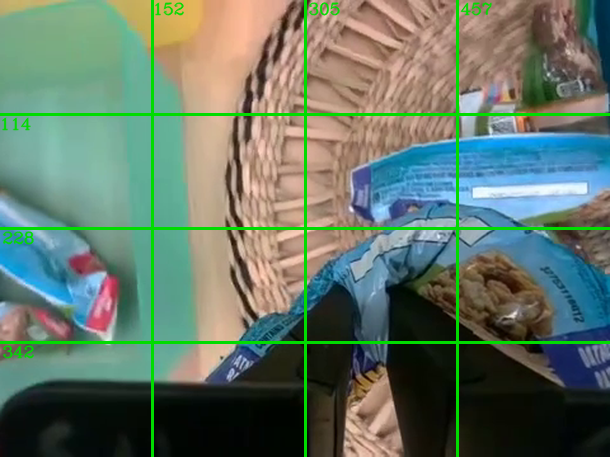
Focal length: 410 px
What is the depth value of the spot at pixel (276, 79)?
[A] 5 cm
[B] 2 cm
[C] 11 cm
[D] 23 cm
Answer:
[D]
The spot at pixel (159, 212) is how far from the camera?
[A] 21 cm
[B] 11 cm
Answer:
[A]
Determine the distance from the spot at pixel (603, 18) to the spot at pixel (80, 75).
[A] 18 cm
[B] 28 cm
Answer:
[B]
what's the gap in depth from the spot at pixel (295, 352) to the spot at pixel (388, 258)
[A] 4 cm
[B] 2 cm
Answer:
[B]
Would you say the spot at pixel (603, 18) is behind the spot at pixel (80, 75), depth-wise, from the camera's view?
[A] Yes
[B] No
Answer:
[B]
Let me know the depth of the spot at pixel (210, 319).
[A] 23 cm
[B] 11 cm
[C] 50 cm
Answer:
[A]
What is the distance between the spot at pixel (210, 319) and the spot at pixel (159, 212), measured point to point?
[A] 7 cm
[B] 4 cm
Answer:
[A]
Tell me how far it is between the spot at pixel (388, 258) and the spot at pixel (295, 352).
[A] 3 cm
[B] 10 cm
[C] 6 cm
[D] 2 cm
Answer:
[A]
